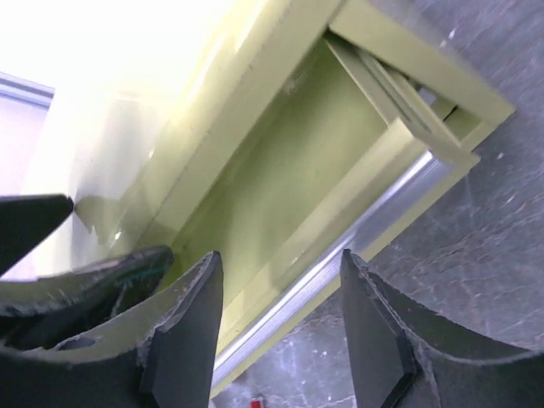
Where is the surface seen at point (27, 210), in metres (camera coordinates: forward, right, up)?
(0.231, -0.131, -0.004)

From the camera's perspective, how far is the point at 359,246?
0.161m

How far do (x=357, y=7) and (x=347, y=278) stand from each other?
0.106m

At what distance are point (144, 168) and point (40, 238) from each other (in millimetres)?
93

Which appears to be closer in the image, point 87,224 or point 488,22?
point 87,224

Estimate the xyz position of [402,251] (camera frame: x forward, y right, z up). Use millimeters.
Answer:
(290, 90, -33)

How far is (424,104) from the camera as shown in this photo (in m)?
0.183

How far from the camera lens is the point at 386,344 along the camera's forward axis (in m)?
0.082

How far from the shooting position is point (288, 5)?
15.6 centimetres

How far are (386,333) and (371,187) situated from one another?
0.071m

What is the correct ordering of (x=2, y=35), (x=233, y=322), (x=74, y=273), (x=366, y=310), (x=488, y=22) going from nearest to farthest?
(x=366, y=310), (x=74, y=273), (x=233, y=322), (x=488, y=22), (x=2, y=35)

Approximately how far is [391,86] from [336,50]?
2.7cm

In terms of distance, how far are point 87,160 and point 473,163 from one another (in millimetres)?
201

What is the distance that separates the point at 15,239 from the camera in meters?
0.231

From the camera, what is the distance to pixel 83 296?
0.532 ft

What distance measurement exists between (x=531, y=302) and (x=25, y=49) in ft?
2.191

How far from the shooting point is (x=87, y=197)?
0.240 m

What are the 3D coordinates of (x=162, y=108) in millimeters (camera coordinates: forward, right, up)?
(190, -48, 42)

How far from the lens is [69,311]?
0.157 m

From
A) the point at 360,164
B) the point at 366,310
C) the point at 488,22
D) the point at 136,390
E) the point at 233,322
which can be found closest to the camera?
the point at 136,390

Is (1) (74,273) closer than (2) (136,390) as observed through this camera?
No

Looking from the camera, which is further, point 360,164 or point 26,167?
point 26,167

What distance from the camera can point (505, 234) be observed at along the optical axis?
23.6cm
